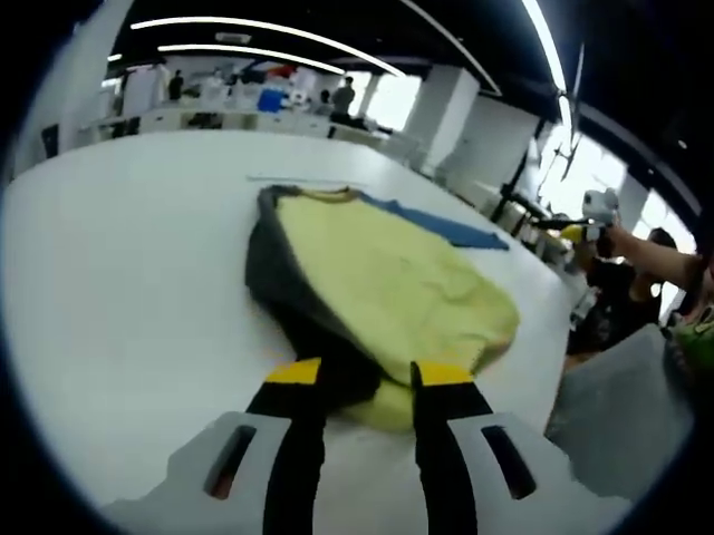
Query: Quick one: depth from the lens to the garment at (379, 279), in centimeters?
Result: 26.4
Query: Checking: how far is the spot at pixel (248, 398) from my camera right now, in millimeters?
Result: 123
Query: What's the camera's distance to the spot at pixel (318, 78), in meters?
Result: 4.959
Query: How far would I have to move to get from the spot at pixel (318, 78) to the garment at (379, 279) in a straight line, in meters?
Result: 7.004
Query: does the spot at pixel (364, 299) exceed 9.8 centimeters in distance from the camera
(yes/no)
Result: Yes.
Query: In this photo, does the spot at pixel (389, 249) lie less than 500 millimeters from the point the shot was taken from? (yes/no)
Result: Yes.
